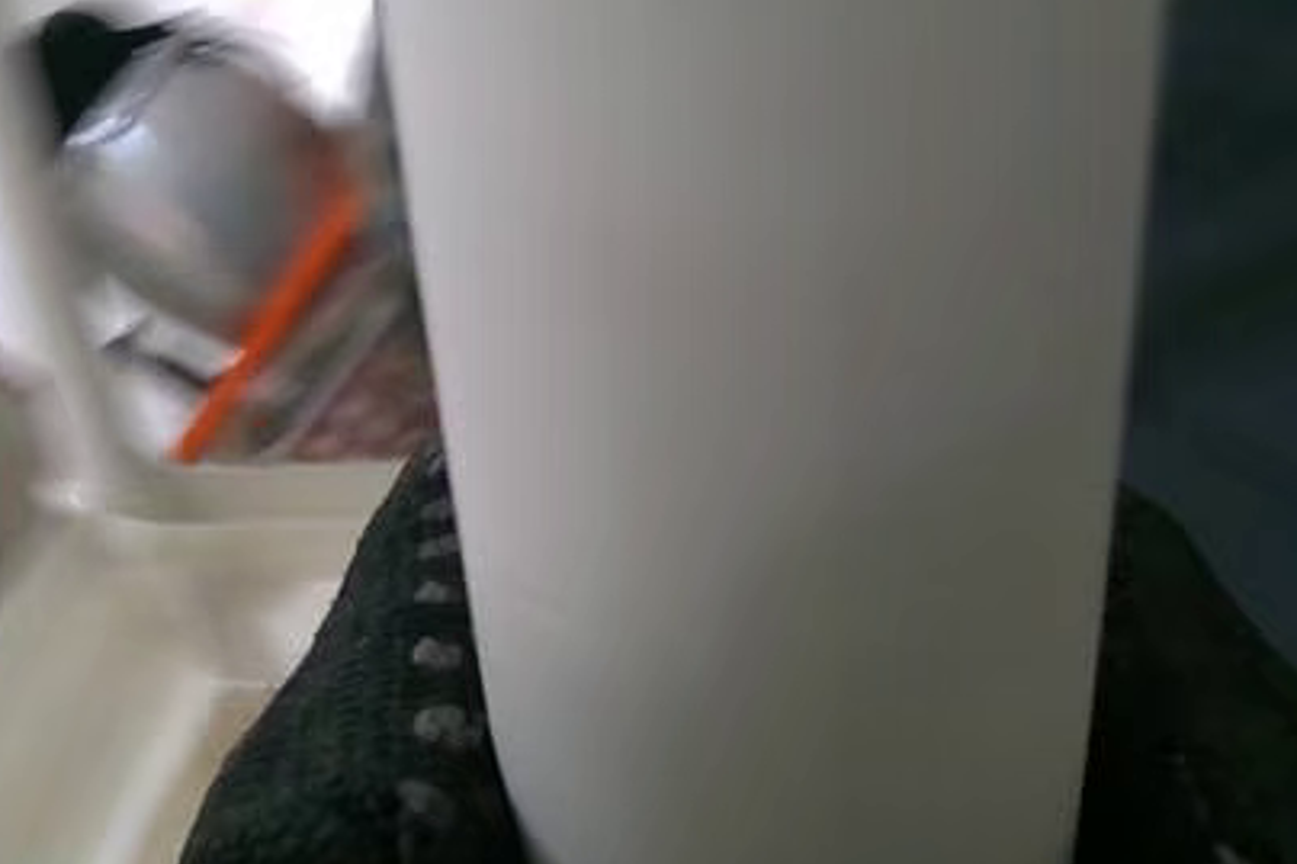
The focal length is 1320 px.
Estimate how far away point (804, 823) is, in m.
0.06
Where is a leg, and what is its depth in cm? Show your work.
Position in the image: (778, 342)
Edges: (441, 375), (1125, 375)
Size in the image = 1125 - 441 = 684 px
Real size ~ 3.0 cm
Depth = focal length * real size / size in the image = 1320 * 3.0 / 684 = 5.8 cm
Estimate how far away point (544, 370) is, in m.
0.05
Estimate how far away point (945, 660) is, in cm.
5.4
